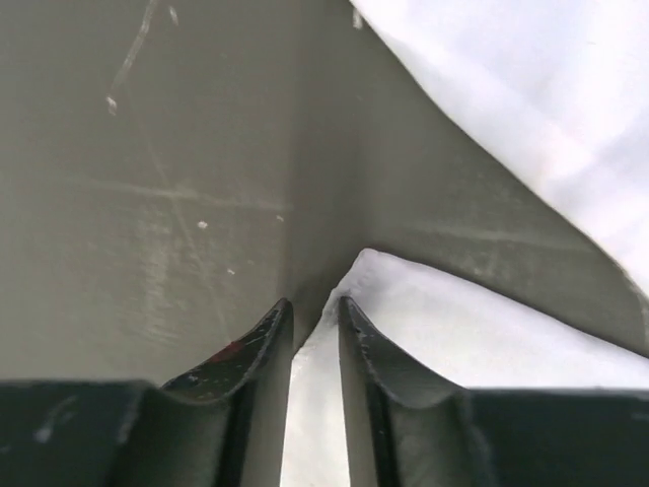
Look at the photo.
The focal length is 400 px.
From the viewpoint of this photo, the surface at x=202, y=187 is six inches away.
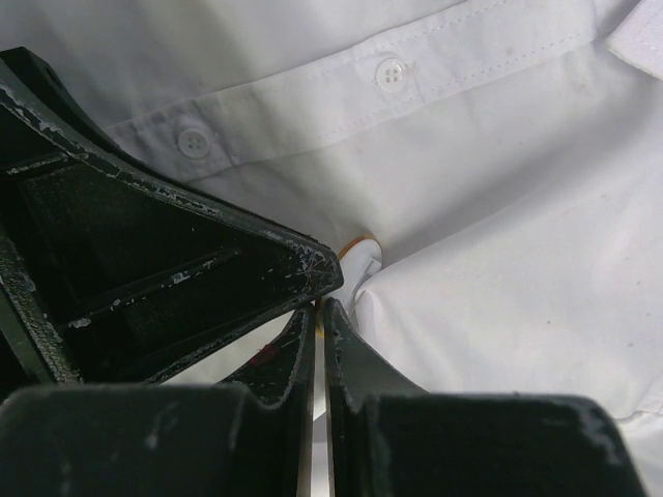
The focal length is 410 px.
From the viewpoint of this photo, the surface at x=144, y=30 is five inches away.
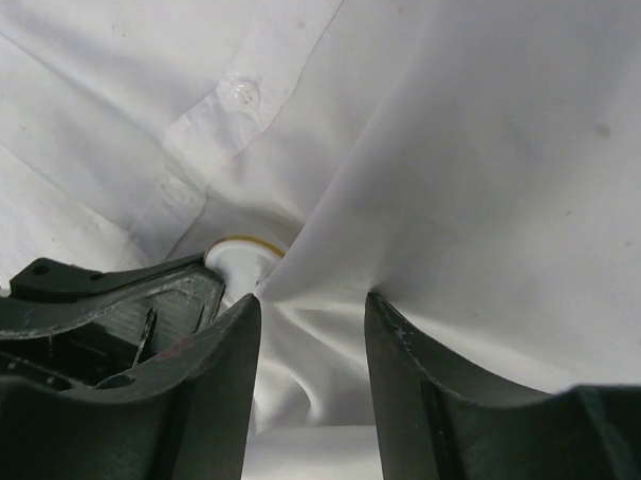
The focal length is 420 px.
From the viewpoint of this photo, the surface at x=356, y=205 is six inches away.
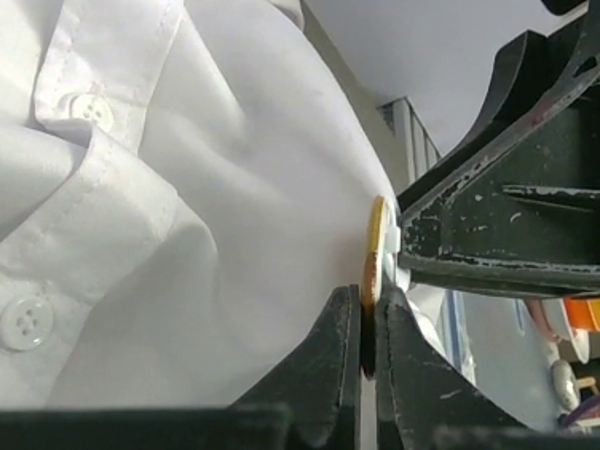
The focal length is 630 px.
From the viewpoint of this photo, the surface at x=114, y=254 is six inches away.
